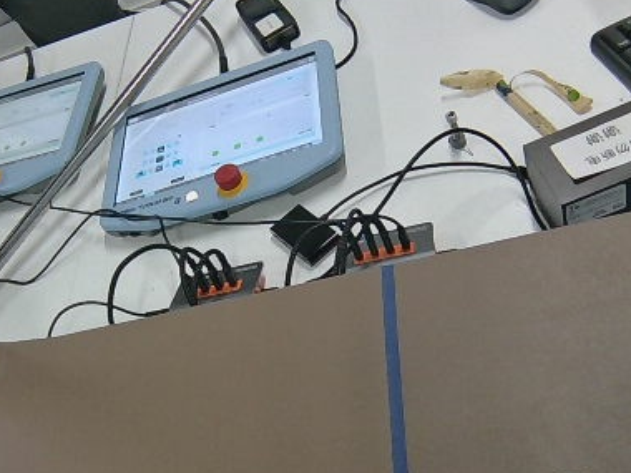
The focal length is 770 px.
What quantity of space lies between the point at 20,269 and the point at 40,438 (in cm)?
36.4

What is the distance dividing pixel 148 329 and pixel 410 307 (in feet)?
0.748

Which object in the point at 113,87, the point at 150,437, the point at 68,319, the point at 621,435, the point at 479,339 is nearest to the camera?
the point at 621,435

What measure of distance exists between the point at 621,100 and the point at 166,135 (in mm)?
511

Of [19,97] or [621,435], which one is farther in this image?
[19,97]

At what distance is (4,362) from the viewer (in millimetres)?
677

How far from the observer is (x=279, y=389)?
1.862 feet

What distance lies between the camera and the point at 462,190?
2.537 feet

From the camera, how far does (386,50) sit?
3.125ft

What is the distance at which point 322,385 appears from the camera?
1.830 feet

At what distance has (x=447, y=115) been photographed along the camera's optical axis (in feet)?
2.718

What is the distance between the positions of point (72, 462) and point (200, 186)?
1.194 ft

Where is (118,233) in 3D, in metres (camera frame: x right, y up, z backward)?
(-0.229, 0.004, -0.884)

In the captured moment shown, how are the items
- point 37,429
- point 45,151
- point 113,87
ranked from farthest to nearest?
1. point 113,87
2. point 45,151
3. point 37,429

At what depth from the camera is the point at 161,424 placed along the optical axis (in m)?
0.583

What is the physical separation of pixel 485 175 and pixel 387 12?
12.84 inches

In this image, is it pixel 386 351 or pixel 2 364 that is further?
pixel 2 364

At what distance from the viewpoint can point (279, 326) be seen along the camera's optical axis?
0.604m

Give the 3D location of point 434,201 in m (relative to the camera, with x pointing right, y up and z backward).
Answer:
(0.118, 0.034, -0.777)

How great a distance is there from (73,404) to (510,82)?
553 mm

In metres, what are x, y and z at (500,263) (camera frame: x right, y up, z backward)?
(0.136, -0.020, -0.574)

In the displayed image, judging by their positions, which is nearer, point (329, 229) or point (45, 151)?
point (329, 229)

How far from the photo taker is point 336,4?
1040 mm
